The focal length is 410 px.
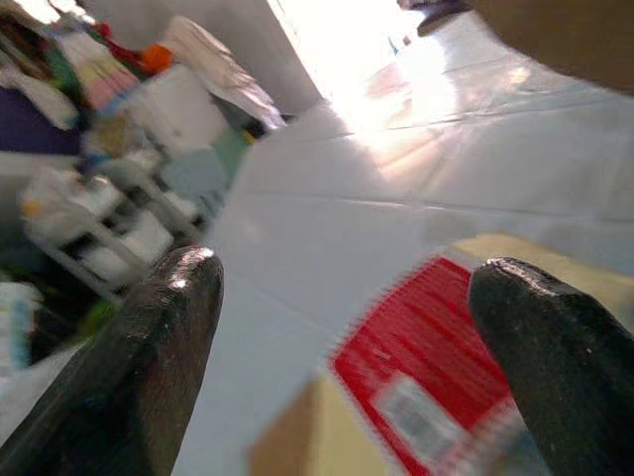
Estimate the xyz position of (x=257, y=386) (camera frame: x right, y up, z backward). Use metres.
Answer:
(-0.035, -0.082, -0.220)

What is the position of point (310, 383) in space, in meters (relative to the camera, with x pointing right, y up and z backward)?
(-0.005, -0.072, -0.198)

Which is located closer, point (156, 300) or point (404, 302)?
point (156, 300)

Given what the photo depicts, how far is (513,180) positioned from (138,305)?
0.219 meters

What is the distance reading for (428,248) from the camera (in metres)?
0.222

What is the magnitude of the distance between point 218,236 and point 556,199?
0.340 meters

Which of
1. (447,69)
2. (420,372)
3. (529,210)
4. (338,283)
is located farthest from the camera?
(447,69)

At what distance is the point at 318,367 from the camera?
202 mm

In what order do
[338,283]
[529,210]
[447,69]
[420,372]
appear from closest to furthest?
[420,372], [529,210], [338,283], [447,69]

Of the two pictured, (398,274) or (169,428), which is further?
(398,274)

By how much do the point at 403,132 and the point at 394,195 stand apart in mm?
111

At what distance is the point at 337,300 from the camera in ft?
0.775

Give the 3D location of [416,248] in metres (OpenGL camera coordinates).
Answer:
(0.054, -0.007, -0.228)

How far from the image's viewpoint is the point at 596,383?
0.064m

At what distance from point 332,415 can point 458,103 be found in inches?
11.42

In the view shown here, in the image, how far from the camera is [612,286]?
5.84 inches

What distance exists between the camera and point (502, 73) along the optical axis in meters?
0.351

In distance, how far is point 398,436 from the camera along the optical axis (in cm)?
15.0

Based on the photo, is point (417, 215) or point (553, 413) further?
point (417, 215)

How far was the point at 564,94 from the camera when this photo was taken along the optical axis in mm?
270

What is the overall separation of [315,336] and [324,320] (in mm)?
11

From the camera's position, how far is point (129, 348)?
6.3 cm

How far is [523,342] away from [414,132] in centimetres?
30.8
